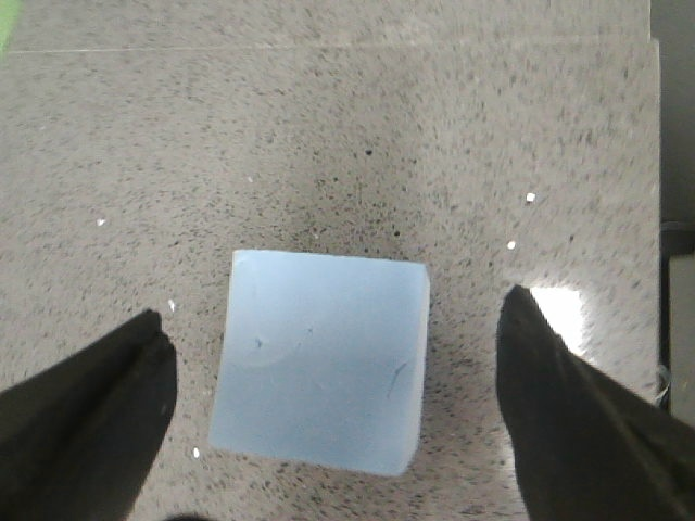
Operator: Of the point at <570, 486> and the point at <320, 240>, which has the smaller depth?
Robot: the point at <570, 486>
Operator: Of the point at <407, 484> and the point at <91, 409>, which has the smaller depth?
Robot: the point at <91, 409>
Operator: Of the point at <613, 381> and the point at <651, 217>, which has the smaller depth?
Robot: the point at <613, 381>
Operator: Say how far the point at <407, 484> is from the point at <570, 486>. No need to be exact.
Robot: roughly 0.19 meters
Operator: Please verify whether the lens is less than 0.12 meters from the point at <552, 200>.
Robot: no
